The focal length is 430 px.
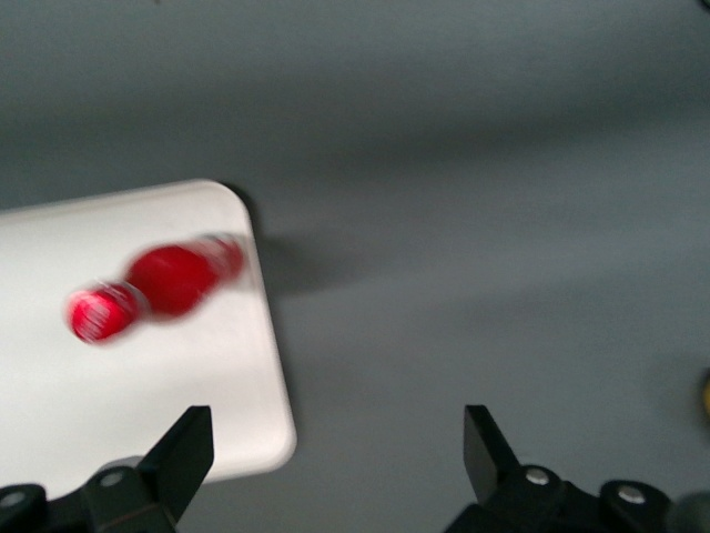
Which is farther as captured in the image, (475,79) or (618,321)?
(618,321)

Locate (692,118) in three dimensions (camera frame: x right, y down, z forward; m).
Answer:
(0.294, -0.131, 0.374)

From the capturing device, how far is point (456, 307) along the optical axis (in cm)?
38.6

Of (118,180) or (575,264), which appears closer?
(118,180)

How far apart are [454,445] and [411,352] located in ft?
0.34

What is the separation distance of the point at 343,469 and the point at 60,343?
278 mm

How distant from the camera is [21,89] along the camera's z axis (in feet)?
1.11

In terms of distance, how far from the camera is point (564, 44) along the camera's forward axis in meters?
0.36

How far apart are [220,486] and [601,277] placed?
1.331ft

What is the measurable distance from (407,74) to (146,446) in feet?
1.32

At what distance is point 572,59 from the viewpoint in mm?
360

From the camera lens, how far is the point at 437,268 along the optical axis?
38.0 cm

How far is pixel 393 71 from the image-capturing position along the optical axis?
35.3 cm

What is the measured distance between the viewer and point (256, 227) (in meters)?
0.36

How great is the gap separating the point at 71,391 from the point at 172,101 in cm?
26.8

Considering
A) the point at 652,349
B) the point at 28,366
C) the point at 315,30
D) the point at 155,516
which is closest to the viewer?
the point at 155,516

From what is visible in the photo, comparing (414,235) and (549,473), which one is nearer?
(549,473)

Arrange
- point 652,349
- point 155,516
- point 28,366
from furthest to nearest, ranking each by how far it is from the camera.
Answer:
1. point 652,349
2. point 28,366
3. point 155,516

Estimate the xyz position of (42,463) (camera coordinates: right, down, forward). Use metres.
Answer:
(-0.287, 0.178, 0.384)

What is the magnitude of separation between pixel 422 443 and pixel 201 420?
1.045 ft

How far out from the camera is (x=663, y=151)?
1.235ft

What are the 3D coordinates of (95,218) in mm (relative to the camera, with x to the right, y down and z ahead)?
(-222, -41, 356)

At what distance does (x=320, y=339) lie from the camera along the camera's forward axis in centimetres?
38.4
